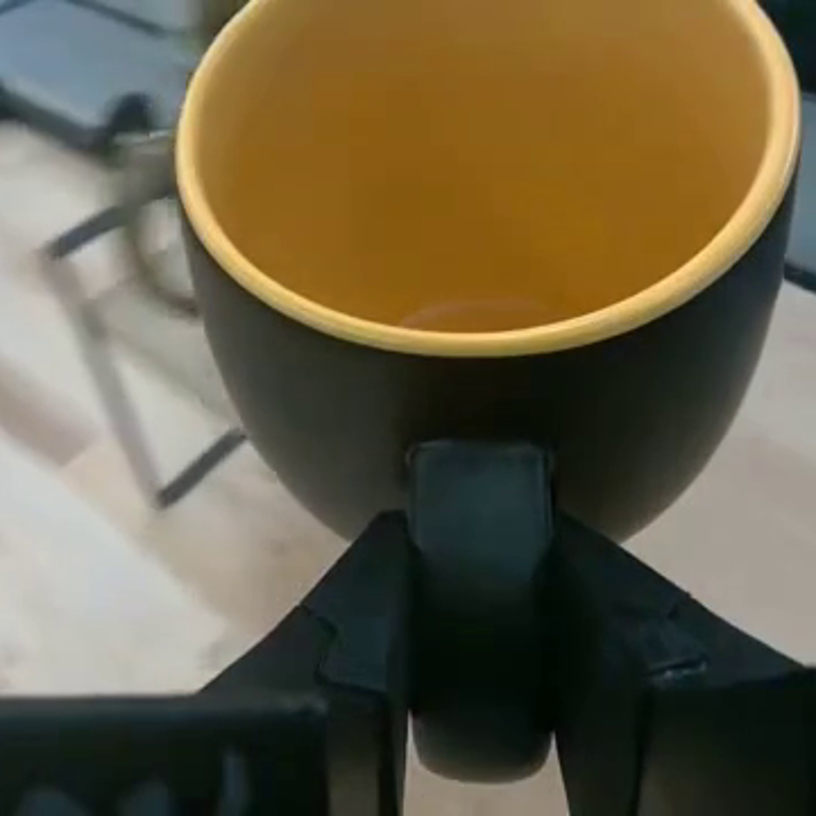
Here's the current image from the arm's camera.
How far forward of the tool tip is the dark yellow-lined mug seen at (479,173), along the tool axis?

~6.9 centimetres

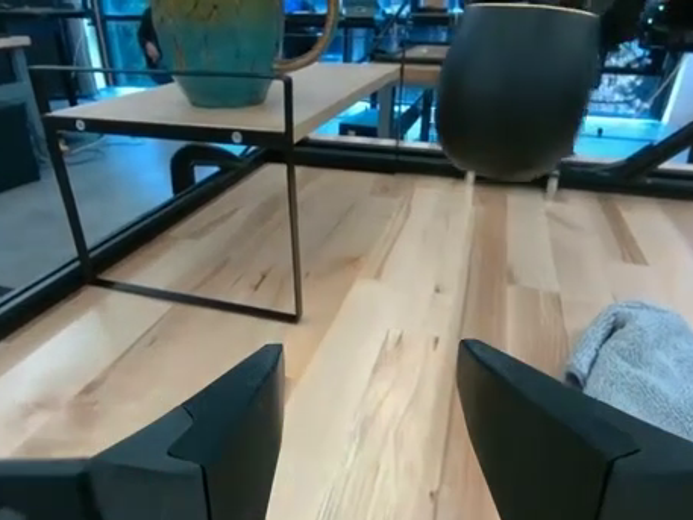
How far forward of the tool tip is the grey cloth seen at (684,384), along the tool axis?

~15.7 centimetres

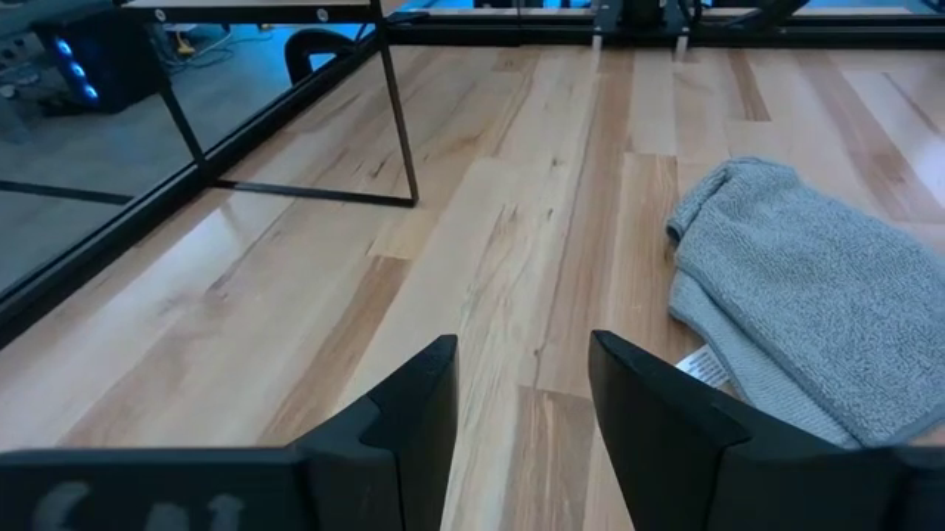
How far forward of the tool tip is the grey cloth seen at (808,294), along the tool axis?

~15.2 centimetres

